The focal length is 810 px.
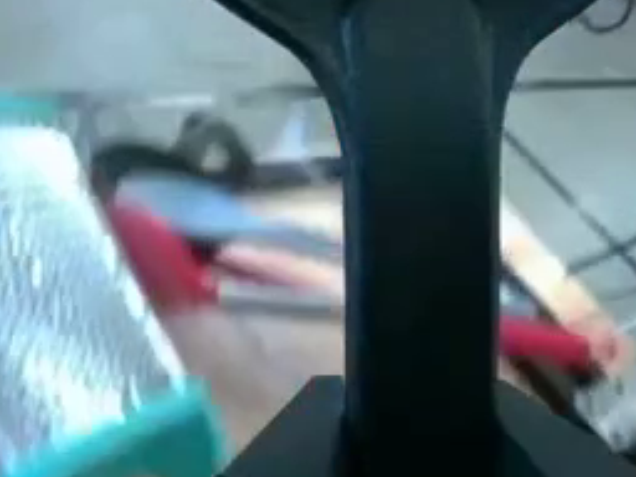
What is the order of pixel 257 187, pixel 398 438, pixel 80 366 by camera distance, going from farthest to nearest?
pixel 257 187
pixel 80 366
pixel 398 438

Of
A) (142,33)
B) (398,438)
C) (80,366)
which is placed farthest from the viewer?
(142,33)

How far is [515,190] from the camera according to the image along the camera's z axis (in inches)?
111.81

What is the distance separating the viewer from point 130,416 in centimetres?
35.9

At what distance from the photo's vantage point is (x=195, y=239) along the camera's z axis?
49.4cm

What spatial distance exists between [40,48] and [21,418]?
81.40 inches

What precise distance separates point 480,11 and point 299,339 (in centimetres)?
48.9

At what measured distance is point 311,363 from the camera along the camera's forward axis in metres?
0.558

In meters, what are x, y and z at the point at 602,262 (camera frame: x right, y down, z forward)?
(0.981, 0.083, 2.746)

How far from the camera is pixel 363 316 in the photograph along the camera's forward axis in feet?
0.276

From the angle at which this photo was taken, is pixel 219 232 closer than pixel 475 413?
No

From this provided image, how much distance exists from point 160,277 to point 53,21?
2079 mm

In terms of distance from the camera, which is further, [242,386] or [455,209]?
[242,386]

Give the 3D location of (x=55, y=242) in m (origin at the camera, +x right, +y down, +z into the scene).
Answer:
(-0.128, 0.002, 0.398)

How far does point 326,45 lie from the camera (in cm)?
9.0

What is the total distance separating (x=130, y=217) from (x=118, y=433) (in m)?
0.163

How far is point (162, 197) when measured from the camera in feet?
1.672

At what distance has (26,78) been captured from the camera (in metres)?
2.094

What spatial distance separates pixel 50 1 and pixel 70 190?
7.169 ft

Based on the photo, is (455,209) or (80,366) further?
(80,366)

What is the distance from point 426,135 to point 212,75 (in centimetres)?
249.8

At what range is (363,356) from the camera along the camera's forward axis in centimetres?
8.4

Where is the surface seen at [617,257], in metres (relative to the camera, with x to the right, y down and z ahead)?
(1.063, 0.068, 2.827)
